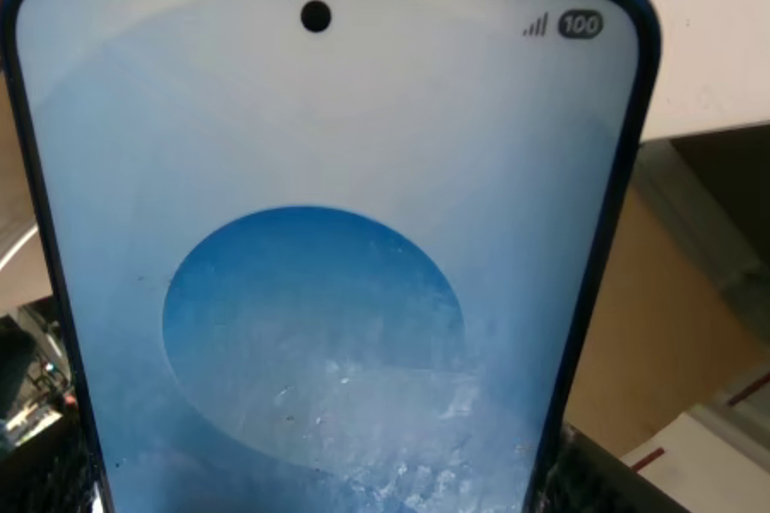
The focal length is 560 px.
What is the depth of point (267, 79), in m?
0.069
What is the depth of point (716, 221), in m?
0.938
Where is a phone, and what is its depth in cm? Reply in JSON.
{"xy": [331, 139], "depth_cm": 7.2}
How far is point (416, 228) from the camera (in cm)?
7.6
